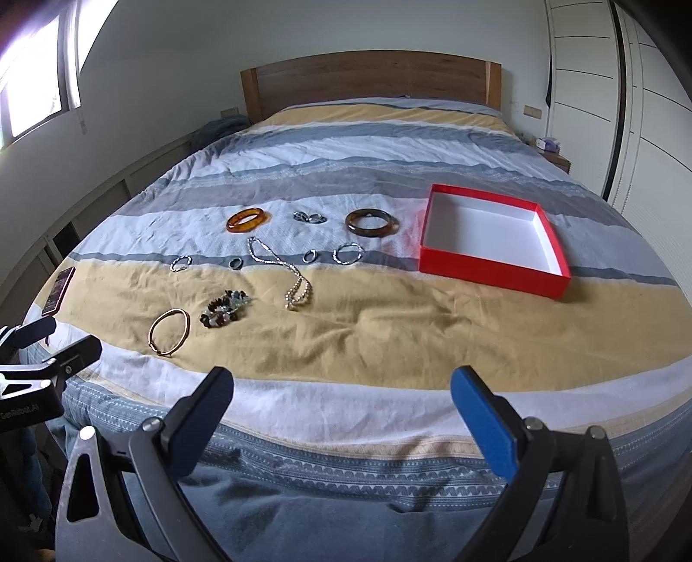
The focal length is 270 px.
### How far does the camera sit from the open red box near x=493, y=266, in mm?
274 mm

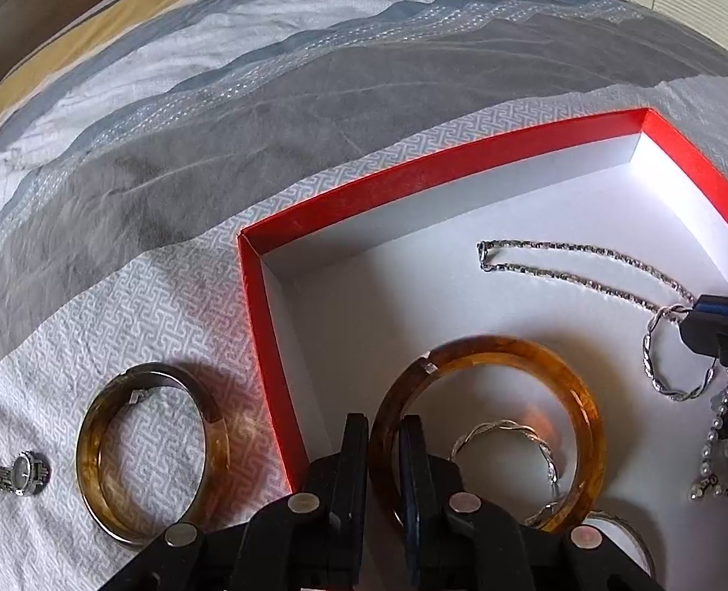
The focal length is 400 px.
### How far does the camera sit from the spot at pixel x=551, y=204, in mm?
167 mm

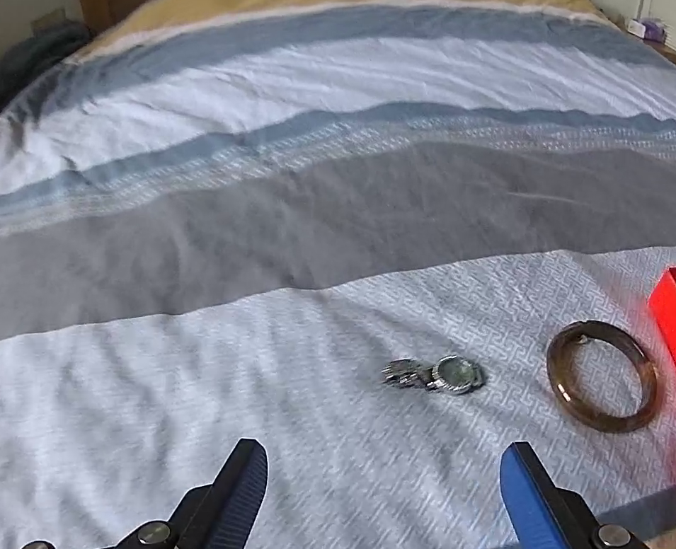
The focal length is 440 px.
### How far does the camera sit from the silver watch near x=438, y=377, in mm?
231 mm

